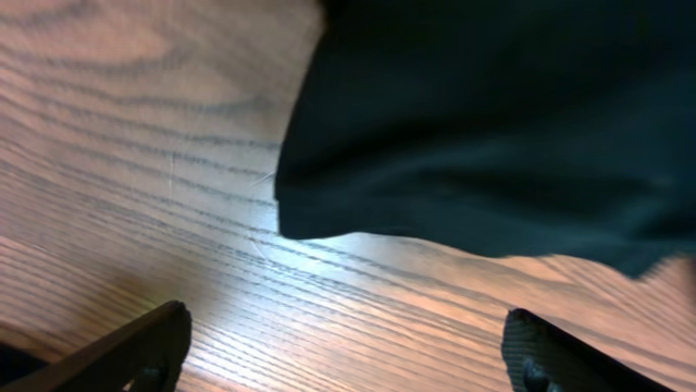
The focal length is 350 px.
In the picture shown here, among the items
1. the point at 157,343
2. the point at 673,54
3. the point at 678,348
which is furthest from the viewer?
the point at 678,348

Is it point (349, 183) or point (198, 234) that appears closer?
point (349, 183)

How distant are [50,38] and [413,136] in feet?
0.421

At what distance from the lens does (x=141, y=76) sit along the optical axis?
123mm

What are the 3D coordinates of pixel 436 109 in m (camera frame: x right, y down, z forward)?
(0.030, -0.030, 0.121)

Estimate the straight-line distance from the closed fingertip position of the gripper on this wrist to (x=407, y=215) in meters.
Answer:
0.056

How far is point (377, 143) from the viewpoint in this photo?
0.127m

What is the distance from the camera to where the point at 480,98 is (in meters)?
0.119

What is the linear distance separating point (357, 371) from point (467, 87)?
15.3 cm

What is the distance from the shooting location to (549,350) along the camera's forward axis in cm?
7.4

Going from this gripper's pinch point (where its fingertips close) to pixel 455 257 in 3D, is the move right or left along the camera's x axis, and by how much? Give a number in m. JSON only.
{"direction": "right", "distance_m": 0.046}

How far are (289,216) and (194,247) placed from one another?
0.158ft

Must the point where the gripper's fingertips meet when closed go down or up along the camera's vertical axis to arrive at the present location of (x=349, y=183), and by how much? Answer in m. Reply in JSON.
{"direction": "up", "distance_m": 0.039}

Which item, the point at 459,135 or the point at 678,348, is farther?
the point at 678,348

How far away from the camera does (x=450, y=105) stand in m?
0.120

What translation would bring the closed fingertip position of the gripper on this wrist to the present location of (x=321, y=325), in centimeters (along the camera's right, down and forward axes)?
(-1.3, 3.0, 7.9)

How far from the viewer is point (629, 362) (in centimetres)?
17.4

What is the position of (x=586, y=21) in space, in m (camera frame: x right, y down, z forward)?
(0.072, -0.053, 0.105)

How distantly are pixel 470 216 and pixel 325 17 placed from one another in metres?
0.087

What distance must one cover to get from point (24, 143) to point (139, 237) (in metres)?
0.055

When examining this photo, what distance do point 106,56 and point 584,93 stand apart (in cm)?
16.2

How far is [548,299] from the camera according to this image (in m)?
0.159

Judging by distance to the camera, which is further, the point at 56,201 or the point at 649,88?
the point at 56,201

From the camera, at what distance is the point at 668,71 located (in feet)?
0.359

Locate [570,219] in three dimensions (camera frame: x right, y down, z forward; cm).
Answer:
(8.4, 0.9, 13.4)

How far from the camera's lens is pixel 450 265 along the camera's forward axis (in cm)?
15.3

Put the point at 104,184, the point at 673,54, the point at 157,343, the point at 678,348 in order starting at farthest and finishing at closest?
the point at 678,348 > the point at 104,184 > the point at 673,54 > the point at 157,343
